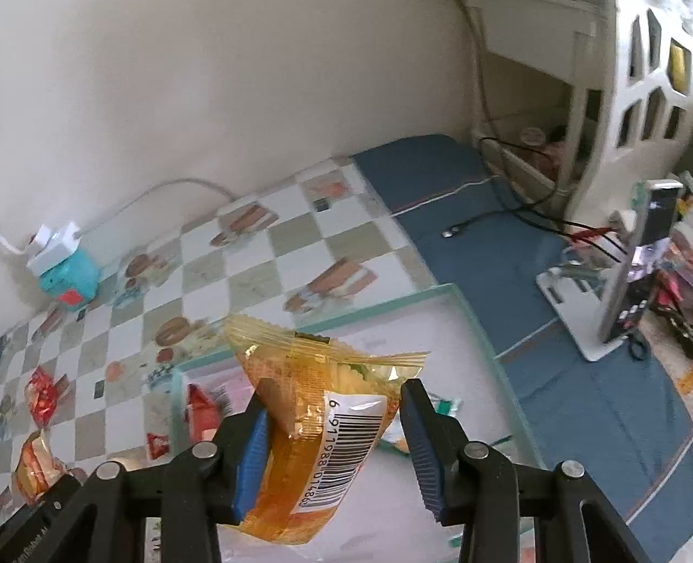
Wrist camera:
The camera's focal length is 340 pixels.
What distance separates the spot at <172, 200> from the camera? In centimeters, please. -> 46.5 cm
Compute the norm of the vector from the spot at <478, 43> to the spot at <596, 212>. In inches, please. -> 13.3 in
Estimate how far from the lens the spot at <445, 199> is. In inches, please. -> 16.8 in
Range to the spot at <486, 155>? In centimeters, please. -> 48.1 cm
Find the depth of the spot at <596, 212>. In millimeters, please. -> 343 mm
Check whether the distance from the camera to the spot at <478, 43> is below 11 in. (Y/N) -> N
